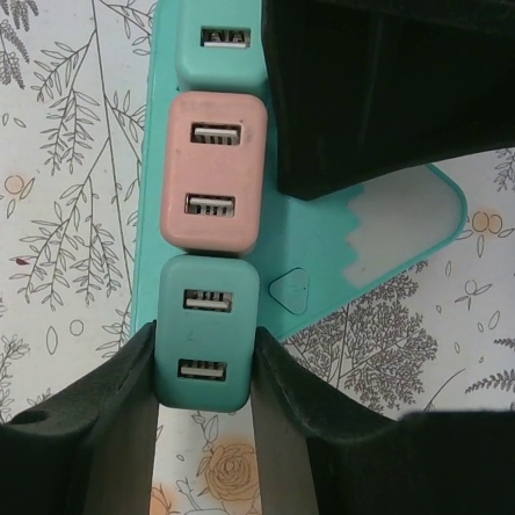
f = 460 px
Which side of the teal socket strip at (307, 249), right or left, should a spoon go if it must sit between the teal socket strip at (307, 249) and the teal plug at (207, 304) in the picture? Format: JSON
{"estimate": "left"}
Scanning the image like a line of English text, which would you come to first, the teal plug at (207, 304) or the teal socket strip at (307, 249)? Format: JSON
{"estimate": "the teal plug"}
